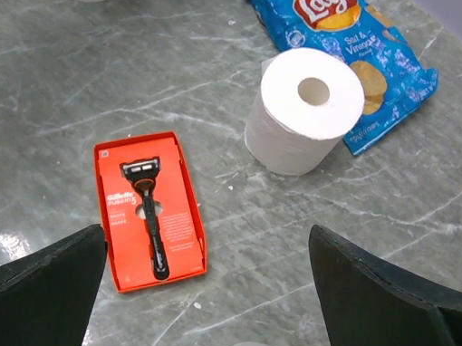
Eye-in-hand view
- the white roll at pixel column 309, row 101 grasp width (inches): 4.1
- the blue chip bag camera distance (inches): 19.3
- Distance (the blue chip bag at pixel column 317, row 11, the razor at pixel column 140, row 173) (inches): 13.1
